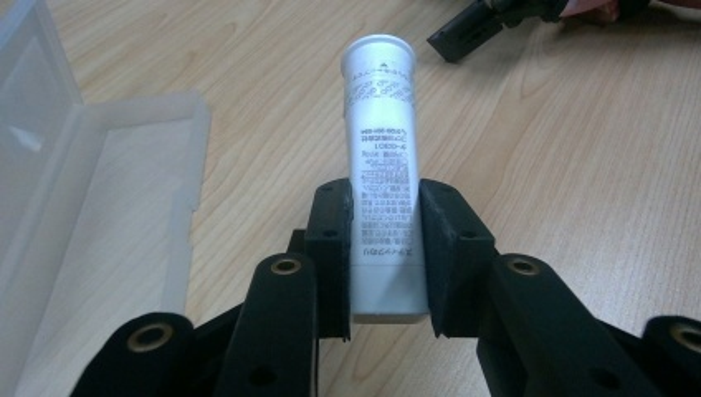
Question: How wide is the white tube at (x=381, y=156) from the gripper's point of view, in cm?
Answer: 1.9 cm

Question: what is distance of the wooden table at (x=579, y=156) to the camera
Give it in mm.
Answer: 193 mm

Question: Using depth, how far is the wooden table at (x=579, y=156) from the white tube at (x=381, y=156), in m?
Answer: 0.145 m

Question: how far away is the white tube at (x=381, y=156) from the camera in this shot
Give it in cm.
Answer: 10.5 cm

